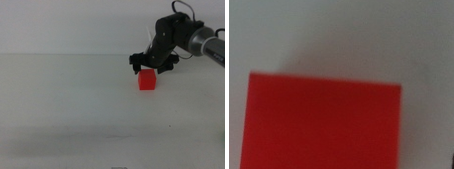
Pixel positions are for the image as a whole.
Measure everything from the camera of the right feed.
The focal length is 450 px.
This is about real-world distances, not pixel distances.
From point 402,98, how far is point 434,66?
0.062 feet

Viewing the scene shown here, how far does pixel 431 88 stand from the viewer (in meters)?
0.194

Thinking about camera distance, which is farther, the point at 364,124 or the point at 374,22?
the point at 374,22

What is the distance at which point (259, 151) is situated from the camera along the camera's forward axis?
0.144 metres

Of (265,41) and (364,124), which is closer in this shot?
(364,124)

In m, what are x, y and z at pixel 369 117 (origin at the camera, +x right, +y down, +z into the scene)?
(0.009, 0.011, 0.147)

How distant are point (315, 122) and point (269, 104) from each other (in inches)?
0.64

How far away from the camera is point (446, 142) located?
7.64 inches

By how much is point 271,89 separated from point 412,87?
7.1cm

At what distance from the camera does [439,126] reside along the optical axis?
0.193 m

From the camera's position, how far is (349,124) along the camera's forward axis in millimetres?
146

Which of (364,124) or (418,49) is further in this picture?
(418,49)

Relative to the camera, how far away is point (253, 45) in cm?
18.6

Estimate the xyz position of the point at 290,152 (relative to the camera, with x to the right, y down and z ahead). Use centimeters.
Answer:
(-1.6, 2.2, 14.4)

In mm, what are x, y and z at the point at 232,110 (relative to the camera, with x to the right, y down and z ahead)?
(-46, 11, 186)

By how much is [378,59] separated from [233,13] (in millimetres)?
64

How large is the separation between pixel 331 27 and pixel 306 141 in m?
0.061

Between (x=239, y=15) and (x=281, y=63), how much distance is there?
0.027m

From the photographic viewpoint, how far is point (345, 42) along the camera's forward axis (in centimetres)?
18.7

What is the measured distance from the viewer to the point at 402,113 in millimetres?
195

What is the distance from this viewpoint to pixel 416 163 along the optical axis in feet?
0.633
